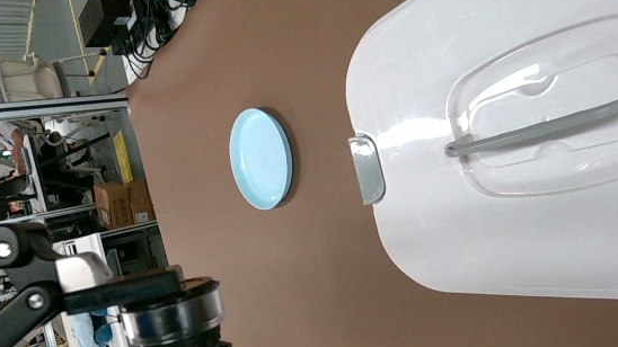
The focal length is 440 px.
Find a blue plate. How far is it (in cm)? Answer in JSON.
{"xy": [262, 161], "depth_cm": 79.6}
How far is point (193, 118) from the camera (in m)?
1.013
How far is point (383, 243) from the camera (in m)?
0.403
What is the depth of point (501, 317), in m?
0.488
